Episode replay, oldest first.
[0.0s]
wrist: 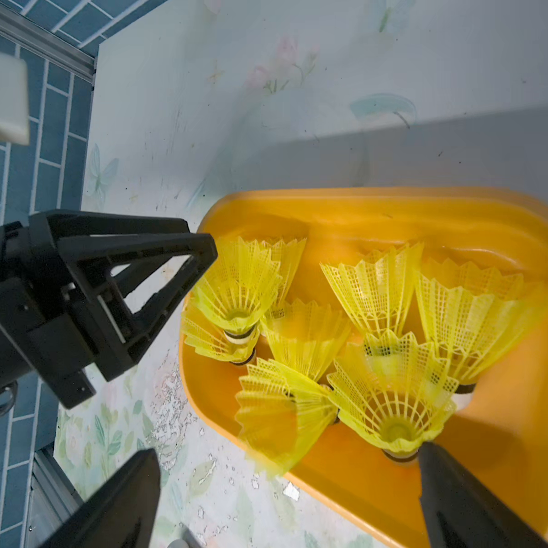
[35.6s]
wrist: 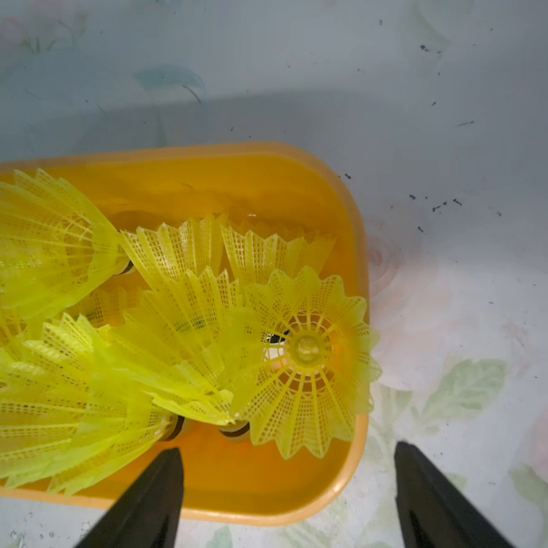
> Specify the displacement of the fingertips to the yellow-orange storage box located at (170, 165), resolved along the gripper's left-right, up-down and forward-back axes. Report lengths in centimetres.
5.7 cm left; 6.8 cm up; 10.3 cm forward
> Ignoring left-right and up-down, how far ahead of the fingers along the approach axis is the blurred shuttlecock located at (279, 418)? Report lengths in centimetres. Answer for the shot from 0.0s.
8.9 cm
